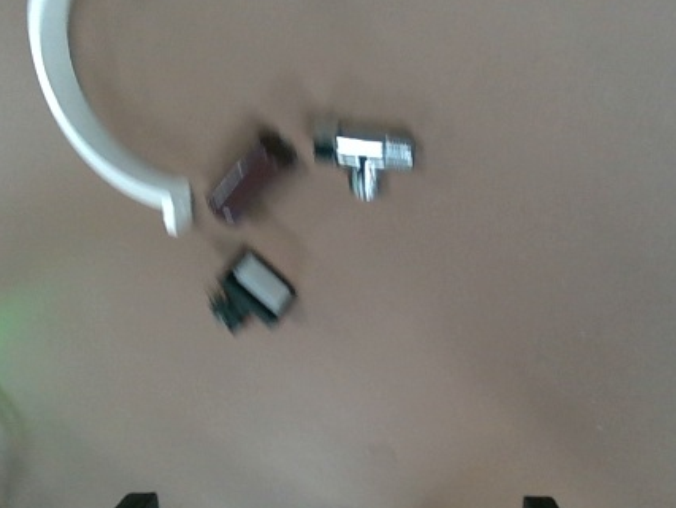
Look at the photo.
Let me check the distance from the brown block at x=249, y=180 to the surface at x=383, y=335. (Unit: millimetres) A rough figure will do. Don't use digits.
=> one hundred forty-eight millimetres
How far away from the viewer does the brown block at x=249, y=180 sit (millimetres)? A rough figure will do. Don't use digits.
=> three hundred eighty-four millimetres
Taking depth into account, what's the distance between the surface at x=486, y=188 and the surface at x=472, y=440 (millimetres)? A rough figure will do. Don't use digits.
=> two hundred fourteen millimetres
camera distance: the surface at x=472, y=440 less than the surface at x=188, y=86? Return a boolean.
=> false
Measured from the camera, is the surface at x=486, y=188 farther than the surface at x=383, y=335? Return a boolean.
=> false
For the log: distance between the surface at x=635, y=180 and the surface at x=540, y=219 (millimetres)? A rough figure will do. Don't use digits.
=> fifty-eight millimetres
How far does the camera sit from the surface at x=635, y=180 (millimetres)? A rough figure will do. Don't use digits.
=> three hundred forty millimetres
Estimate how far from the lens the surface at x=245, y=203 is. (Unit: millimetres) A rough figure will do. Don't use digits.
=> three hundred ninety-five millimetres
